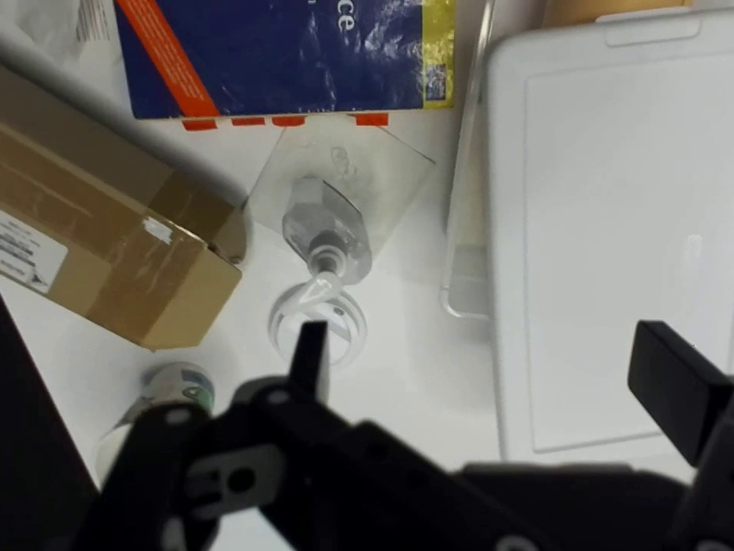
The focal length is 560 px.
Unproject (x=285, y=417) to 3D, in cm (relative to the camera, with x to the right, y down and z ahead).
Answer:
(-1.6, 2.8, 10.9)

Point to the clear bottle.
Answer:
[321, 219]

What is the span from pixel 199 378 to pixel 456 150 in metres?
0.316

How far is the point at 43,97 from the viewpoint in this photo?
42.0 centimetres

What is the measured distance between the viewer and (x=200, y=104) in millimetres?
416

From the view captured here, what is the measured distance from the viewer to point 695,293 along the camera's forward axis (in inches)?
16.01

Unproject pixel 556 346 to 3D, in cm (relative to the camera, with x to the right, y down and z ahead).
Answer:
(14.1, 5.3, 41.6)

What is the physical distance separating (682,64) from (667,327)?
274mm

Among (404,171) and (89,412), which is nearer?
(404,171)

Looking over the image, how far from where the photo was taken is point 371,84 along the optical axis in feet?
1.382

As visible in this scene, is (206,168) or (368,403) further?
(368,403)

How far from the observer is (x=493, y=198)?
0.374 meters

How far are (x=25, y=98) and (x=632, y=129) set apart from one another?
0.425 meters

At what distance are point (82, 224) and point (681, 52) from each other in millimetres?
431

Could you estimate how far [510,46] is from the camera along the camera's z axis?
0.335m

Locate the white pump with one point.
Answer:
(321, 286)

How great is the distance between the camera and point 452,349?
55.1cm

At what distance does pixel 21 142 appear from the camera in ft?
1.325
